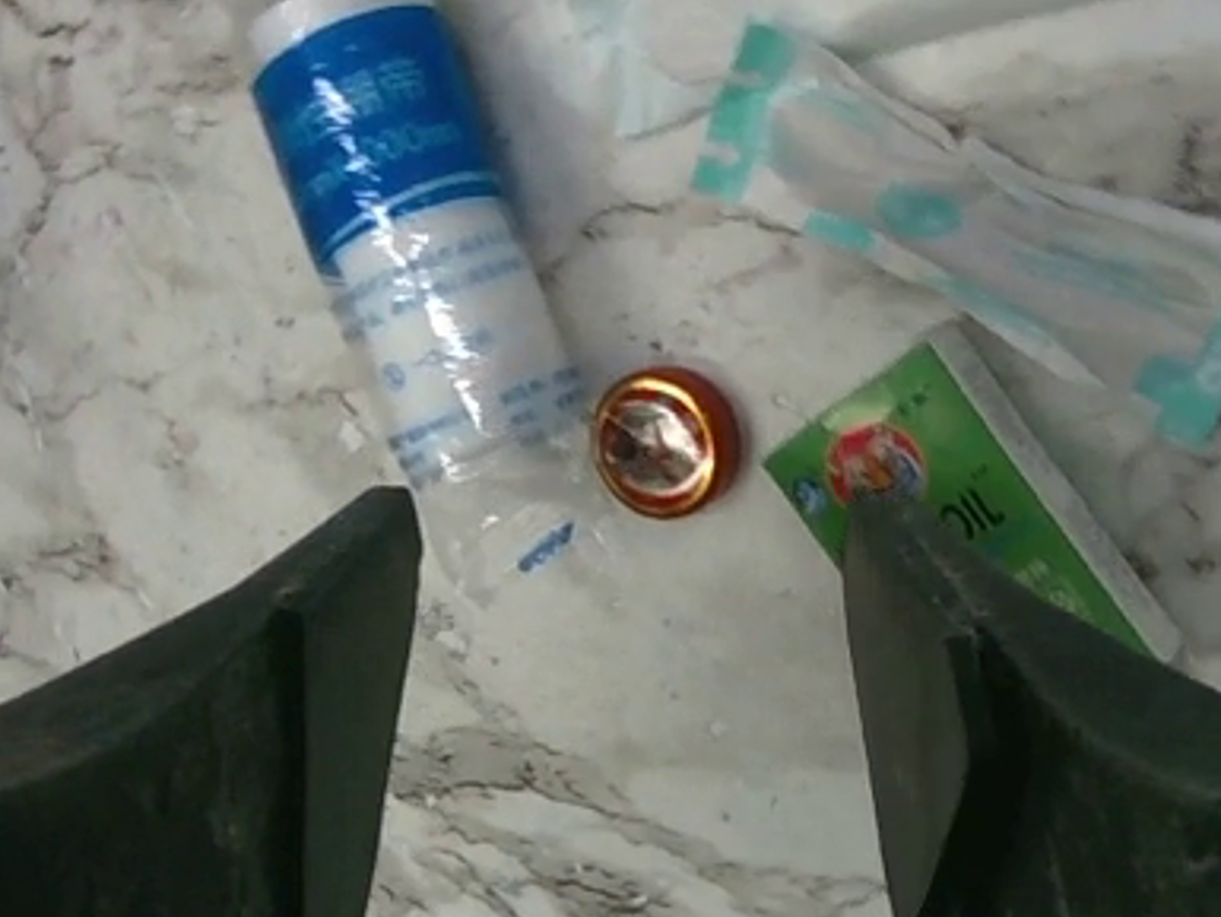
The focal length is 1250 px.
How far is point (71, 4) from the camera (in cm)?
26.4
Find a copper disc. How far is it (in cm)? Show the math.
Pixel: (664, 445)
Opposite edges: (652, 370), (682, 516)
Apparent span = √((682 − 652)² + (516 − 370)²) = 149 px
Actual span ≈ 2.5 cm
Distance = focal length × actual span ÷ apparent span = 1250 × 2.5 ÷ 149 = 21.0 cm
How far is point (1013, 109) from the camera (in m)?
0.181
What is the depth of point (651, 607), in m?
0.227
